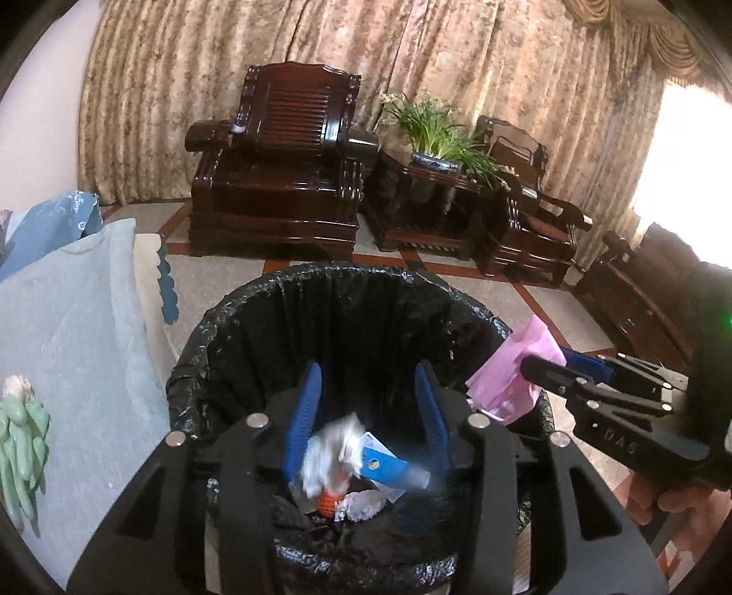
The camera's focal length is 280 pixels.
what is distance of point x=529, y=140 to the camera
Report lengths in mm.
1759
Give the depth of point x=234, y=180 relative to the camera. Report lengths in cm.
105.0
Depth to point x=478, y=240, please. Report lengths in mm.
1643
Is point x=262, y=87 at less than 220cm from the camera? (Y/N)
Y.
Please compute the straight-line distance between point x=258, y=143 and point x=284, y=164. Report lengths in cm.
21.8
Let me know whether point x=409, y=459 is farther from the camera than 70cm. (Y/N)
N.
